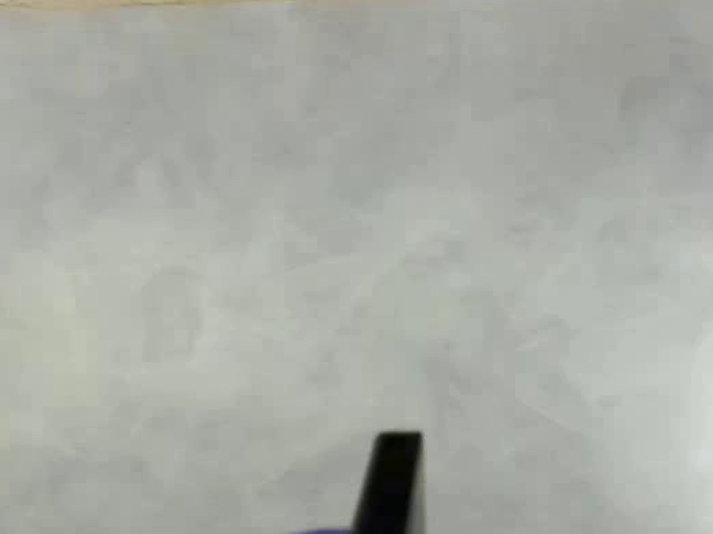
How far from the camera would you say the spot at <36, 312> is? No need to be exact. Answer in a sentence. -> It's 496 mm away.
Estimate the camera's range to the spot at <559, 418>. No need to be exact. Answer in a sentence. -> It's roughly 449 mm from the lens.
Tell me how far into the scene the spot at <530, 84> sits, measured from the camera. No need to be exact. Tell me briefly. -> About 418 mm from the camera.
Report the depth value at the spot at <493, 529>. No need to be exact. Answer in a sentence. -> That's 471 mm.
